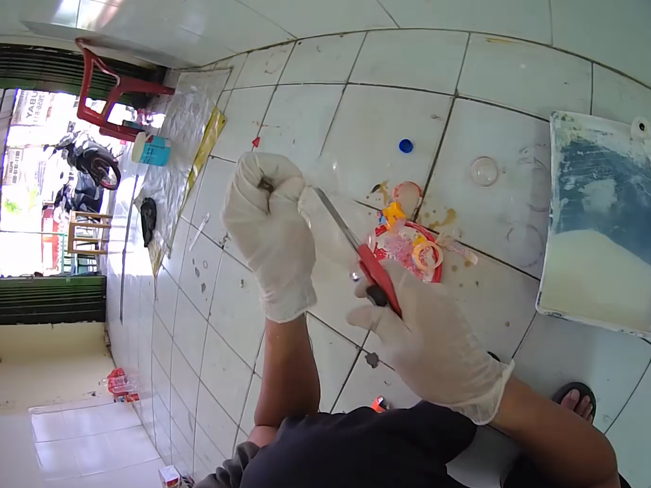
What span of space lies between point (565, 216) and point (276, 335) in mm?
493

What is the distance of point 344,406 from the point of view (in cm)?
66.0

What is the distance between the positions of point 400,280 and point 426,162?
0.431 m

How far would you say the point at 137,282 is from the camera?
5.651 feet

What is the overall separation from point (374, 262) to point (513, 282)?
0.379 meters

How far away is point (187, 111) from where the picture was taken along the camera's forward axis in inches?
53.04

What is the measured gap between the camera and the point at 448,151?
54.0cm

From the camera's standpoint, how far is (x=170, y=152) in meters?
1.408

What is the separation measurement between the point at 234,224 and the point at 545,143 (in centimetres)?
56.6

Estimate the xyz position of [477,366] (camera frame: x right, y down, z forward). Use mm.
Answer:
(110, 86, 175)

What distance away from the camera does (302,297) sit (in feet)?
0.812

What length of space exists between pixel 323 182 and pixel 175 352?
1160mm

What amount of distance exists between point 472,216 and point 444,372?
41.2cm

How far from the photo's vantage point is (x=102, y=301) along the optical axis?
2.615 meters

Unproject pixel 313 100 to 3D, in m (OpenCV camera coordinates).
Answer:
(-0.036, -0.422, 0.779)

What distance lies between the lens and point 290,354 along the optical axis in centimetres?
27.8

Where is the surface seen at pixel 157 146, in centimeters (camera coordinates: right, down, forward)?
(-92.0, -54.9, 135.0)

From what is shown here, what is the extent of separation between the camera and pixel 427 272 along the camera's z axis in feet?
1.750
